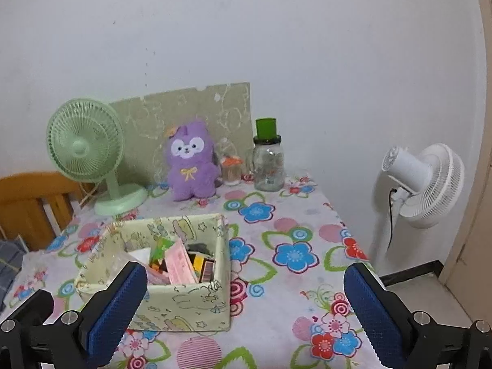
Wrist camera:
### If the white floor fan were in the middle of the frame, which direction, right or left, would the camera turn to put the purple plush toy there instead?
left

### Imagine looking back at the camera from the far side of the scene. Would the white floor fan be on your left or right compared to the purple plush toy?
left

